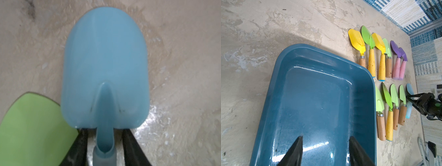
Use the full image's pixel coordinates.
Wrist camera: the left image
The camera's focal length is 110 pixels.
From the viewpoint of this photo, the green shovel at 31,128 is 9.9 cm away.
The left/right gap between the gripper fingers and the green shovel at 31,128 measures 6.7 cm left.
